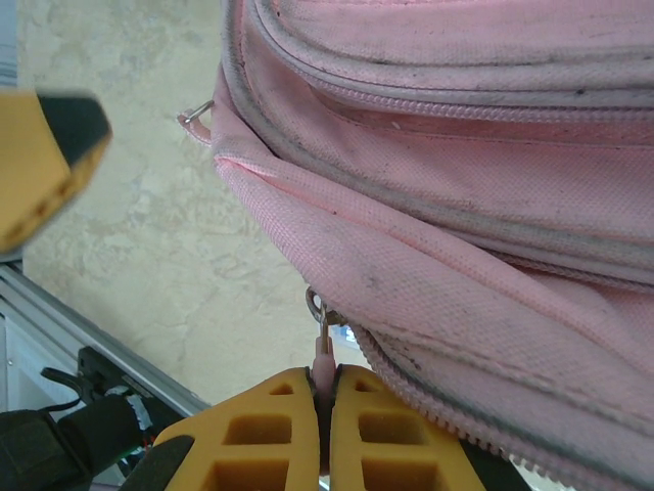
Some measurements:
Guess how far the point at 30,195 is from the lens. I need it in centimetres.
Close to 12.3 cm.
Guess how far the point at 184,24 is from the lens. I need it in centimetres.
Close to 30.3 cm.
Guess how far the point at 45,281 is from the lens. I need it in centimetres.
Close to 49.3 cm.
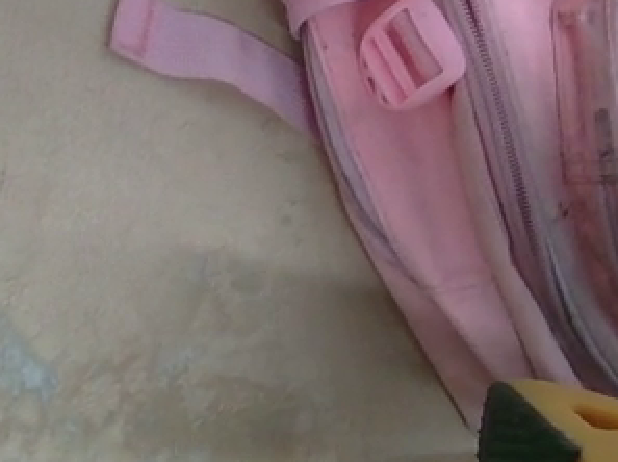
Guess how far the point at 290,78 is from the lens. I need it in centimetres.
Close to 30.7 cm.
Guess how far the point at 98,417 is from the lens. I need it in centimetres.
Close to 25.1 cm.
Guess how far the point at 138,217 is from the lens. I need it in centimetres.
Close to 26.4 cm.
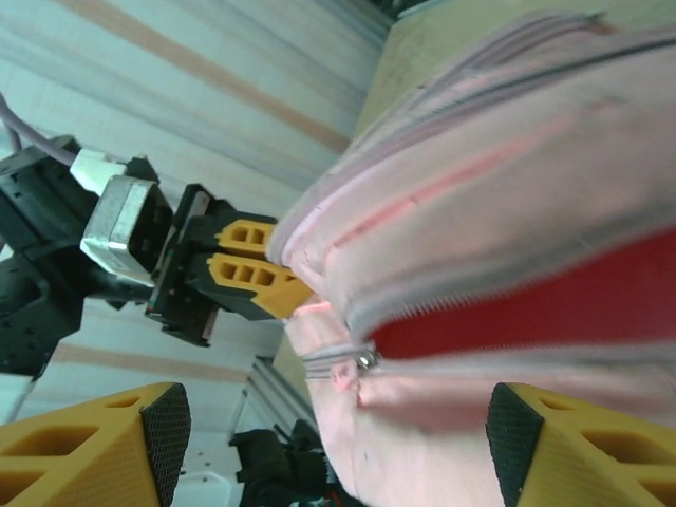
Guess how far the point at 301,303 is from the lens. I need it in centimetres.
Close to 24.1 cm.
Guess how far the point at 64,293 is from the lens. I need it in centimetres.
Close to 28.2 cm.
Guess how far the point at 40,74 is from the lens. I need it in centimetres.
Close to 58.9 cm.
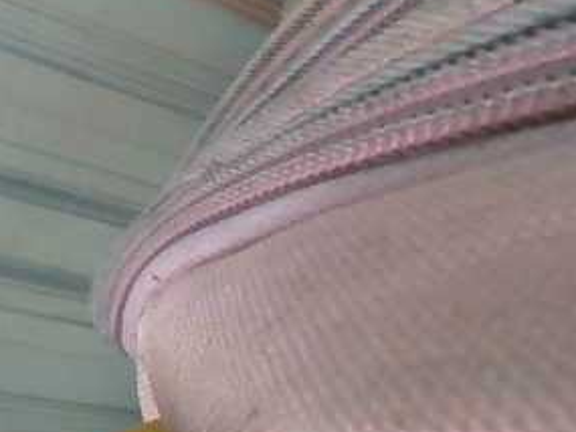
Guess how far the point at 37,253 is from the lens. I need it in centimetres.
Close to 67.9 cm.
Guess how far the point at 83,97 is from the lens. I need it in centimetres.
Close to 67.5 cm.
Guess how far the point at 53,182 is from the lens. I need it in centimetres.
Close to 67.5 cm.
